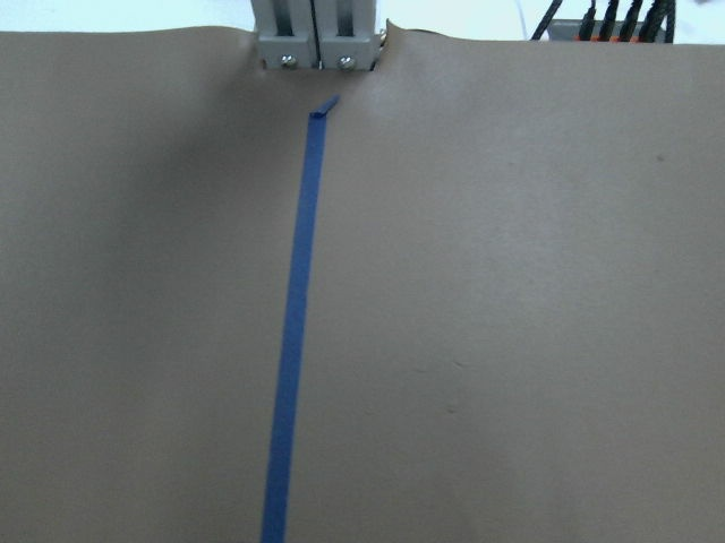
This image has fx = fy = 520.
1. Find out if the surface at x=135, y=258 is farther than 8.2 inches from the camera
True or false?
True.
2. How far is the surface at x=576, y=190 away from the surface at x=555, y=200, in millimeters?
13 millimeters.
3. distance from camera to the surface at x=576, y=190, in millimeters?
273 millimeters.
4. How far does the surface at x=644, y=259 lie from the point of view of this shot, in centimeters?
25.8 centimeters.
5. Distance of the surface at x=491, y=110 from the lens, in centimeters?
29.1 centimeters.
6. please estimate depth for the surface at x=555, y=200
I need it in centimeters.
27.1 centimeters.
